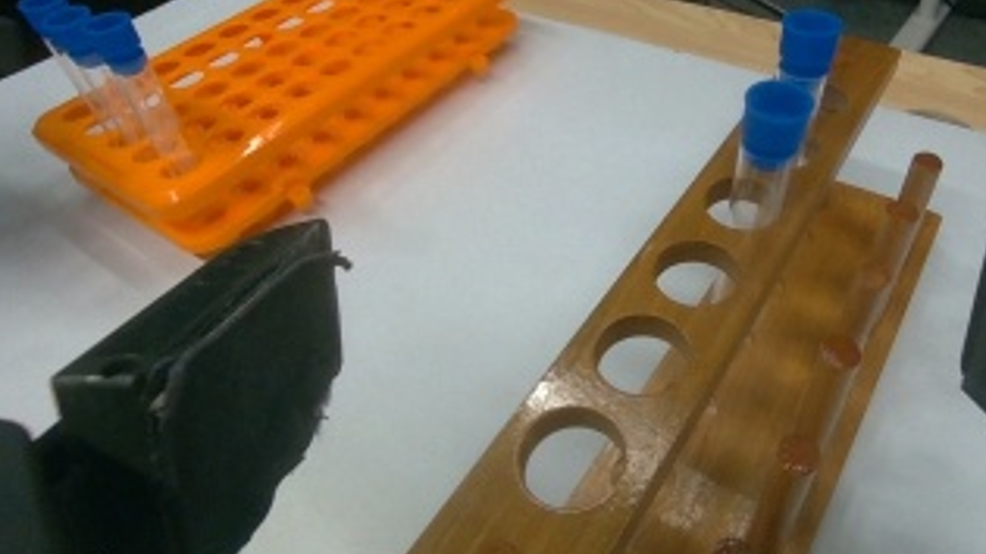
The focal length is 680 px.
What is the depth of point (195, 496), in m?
0.061
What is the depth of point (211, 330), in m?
0.062
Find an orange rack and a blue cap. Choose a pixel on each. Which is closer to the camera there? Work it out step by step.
Orange rack: at (317, 67), depth ≈ 34.9 cm
Blue cap: at (809, 26), depth ≈ 18.8 cm
Comparison: 18.8 < 34.9
Closer to the camera: blue cap
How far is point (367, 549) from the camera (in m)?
0.217
